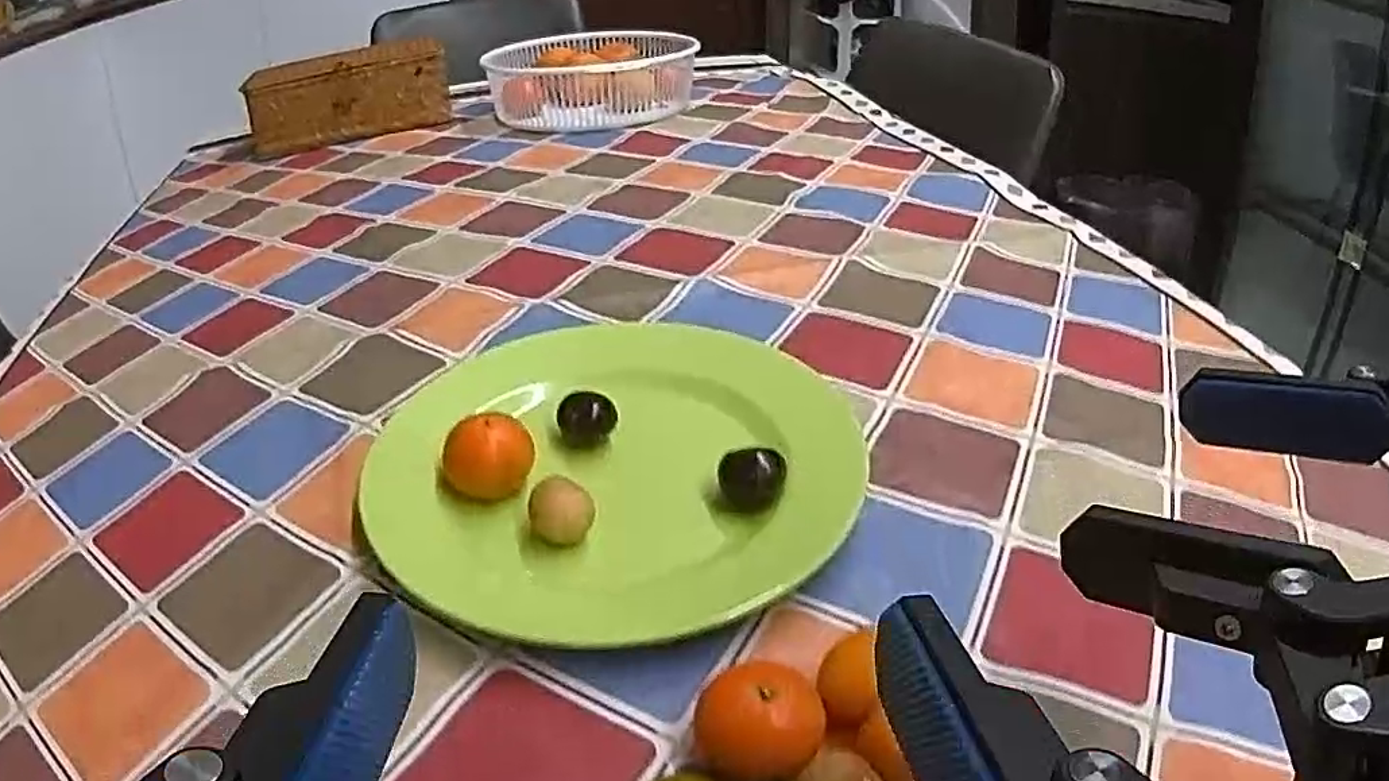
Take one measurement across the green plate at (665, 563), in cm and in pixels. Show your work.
Physical size ≈ 21.6 cm
Edges: (361, 518), (865, 453)
Size in the image = √((865 − 361)² + (518 − 453)²) = 508 px
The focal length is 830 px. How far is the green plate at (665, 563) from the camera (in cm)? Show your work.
Depth = focal length × physical size / size in the image = 830 × 21.6 / 508 = 35.3 cm
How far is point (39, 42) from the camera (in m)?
1.28
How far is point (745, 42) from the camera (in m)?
2.46
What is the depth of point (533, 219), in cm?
66.1
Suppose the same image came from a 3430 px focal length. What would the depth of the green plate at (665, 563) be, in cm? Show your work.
Depth = focal length × physical size / size in the image = 3430 × 21.6 / 508 = 145.8 cm
